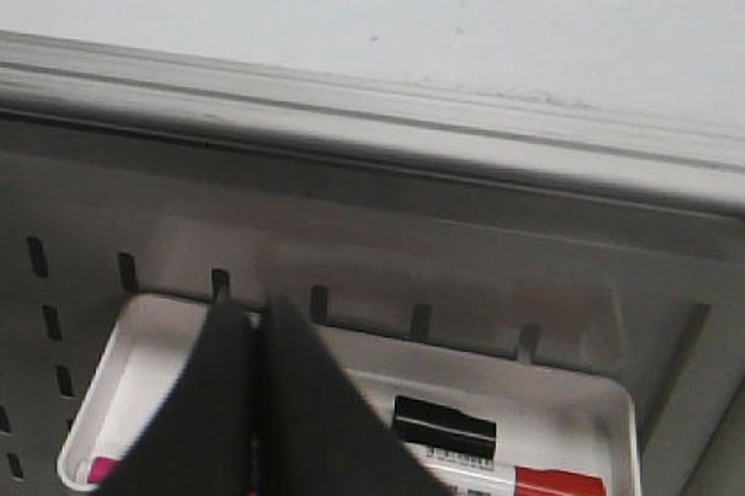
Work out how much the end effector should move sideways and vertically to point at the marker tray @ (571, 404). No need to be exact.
right: 0.13 metres, then down: 0.15 metres

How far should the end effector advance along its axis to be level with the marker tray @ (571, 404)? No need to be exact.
0.18 metres

